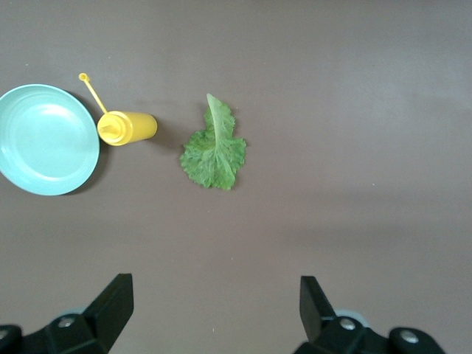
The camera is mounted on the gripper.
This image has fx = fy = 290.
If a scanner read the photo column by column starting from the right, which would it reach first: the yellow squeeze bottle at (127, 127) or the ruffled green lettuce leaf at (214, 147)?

the ruffled green lettuce leaf

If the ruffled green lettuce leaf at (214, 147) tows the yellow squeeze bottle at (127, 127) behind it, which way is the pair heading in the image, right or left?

right

